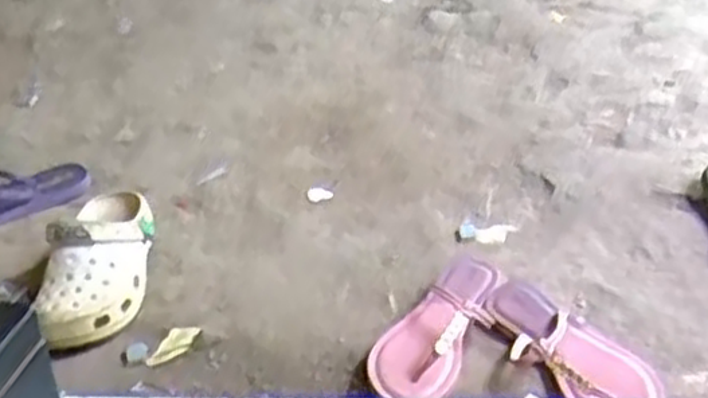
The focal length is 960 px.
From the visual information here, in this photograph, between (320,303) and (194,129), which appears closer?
(320,303)

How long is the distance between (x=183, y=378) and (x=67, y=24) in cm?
101.5

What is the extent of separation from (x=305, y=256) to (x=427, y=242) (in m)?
0.145

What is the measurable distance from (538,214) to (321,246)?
0.272 meters

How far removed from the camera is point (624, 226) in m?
1.087

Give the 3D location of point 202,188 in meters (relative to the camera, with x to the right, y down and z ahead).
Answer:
(-0.196, -0.013, 1.259)

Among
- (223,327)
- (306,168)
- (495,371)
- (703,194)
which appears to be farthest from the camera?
(306,168)

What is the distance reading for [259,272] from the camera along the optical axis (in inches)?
43.52

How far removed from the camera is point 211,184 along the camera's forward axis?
1267mm

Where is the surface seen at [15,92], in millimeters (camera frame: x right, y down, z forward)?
(-530, -167, 1546)

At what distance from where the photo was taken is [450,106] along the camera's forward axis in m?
1.410

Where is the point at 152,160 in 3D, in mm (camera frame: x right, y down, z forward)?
(-271, -51, 1315)

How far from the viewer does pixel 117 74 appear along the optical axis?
161.4cm

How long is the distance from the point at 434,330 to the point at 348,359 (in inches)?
3.74

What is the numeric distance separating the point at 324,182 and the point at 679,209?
0.445 m

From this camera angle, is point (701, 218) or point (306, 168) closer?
point (701, 218)

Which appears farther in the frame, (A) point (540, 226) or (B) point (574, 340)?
(A) point (540, 226)

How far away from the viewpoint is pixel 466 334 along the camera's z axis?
95.9 centimetres

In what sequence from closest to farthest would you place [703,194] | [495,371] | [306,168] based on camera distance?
1. [495,371]
2. [703,194]
3. [306,168]

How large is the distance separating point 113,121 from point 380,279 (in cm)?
57.7

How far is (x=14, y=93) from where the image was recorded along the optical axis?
154.7 cm

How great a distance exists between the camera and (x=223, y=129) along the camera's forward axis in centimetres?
141.2

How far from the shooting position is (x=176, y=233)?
46.00 inches
